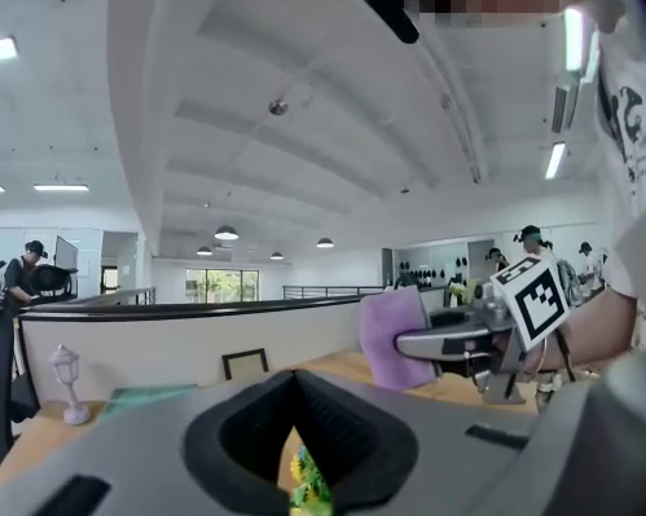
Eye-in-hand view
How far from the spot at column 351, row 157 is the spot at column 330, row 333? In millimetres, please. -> 3881 millimetres
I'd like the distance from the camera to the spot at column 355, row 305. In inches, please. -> 41.0 inches
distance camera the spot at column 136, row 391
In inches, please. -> 12.1 inches
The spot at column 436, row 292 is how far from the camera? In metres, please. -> 2.295 metres
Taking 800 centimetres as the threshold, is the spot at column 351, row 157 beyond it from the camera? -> No
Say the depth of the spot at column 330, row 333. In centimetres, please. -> 88.2 centimetres
